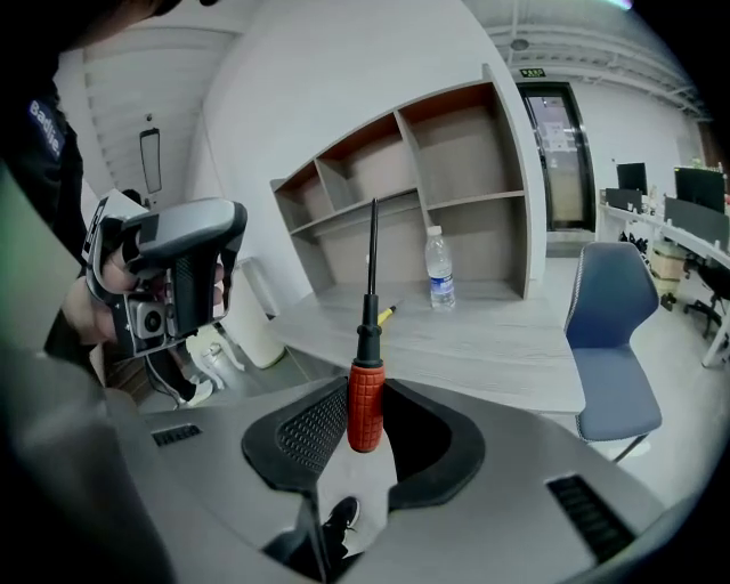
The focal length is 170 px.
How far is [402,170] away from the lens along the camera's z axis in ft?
1.563

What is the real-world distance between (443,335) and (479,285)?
0.840ft

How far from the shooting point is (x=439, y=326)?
0.386 m

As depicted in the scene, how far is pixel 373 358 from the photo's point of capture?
9.8 centimetres

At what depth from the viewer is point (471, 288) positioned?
49.0 centimetres

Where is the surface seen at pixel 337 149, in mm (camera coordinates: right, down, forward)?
(-91, -462, 460)

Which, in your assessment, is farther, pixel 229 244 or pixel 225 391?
pixel 225 391

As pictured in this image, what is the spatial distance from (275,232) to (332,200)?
24.32 inches

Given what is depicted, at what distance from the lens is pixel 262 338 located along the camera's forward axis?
104.3cm

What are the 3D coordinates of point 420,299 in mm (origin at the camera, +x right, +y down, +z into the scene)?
(174, 23, 525)

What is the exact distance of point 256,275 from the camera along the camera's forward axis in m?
1.426

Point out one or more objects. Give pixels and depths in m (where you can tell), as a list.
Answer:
- water bottle (439, 269)
- blue chair (614, 342)
- screwdriver (365, 402): 0.094 m

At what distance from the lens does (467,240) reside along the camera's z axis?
48.1 centimetres

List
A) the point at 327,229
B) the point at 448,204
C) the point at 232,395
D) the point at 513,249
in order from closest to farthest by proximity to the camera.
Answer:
1. the point at 448,204
2. the point at 513,249
3. the point at 327,229
4. the point at 232,395

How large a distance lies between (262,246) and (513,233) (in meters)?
1.398

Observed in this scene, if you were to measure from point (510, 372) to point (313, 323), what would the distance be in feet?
1.869

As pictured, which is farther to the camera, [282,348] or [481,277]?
[282,348]

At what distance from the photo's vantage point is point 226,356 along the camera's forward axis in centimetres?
138.7
